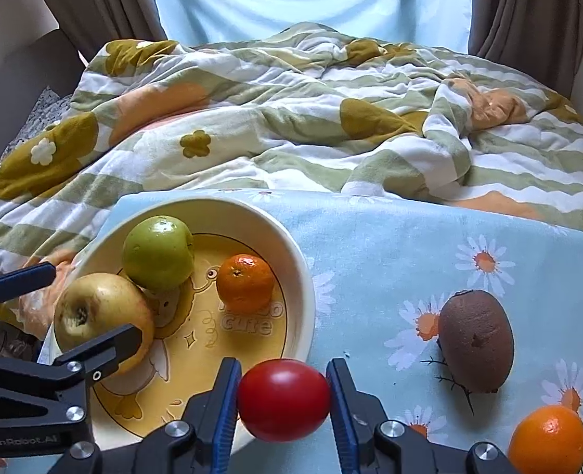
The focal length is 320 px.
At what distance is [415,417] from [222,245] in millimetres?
186

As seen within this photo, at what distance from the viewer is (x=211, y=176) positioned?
0.606m

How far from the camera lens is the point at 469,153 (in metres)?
0.537

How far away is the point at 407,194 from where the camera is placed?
44.8 centimetres

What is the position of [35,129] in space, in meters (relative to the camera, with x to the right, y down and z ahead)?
(-0.901, -0.436, 0.831)

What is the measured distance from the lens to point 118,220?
301 millimetres

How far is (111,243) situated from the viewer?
23.7 cm

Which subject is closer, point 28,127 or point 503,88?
point 503,88

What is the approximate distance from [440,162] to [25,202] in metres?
0.912

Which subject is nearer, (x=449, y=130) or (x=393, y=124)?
(x=449, y=130)

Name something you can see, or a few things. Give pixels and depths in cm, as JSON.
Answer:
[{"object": "light blue daisy-print cloth", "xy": [385, 266], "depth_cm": 22.7}, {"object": "red tomato", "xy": [283, 399], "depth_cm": 9.2}, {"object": "rumpled green-striped flower quilt", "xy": [281, 131], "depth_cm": 63.0}, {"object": "brown kiwi", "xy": [478, 342], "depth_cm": 15.1}]

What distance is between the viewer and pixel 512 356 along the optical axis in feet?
0.491

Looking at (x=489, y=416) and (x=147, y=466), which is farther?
(x=489, y=416)

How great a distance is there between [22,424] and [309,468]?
0.503 ft

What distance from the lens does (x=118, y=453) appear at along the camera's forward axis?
0.203 ft

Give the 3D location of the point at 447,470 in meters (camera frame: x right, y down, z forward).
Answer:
(0.041, 0.057, 0.058)

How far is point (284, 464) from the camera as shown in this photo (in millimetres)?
153

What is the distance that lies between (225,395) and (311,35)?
111.4 centimetres
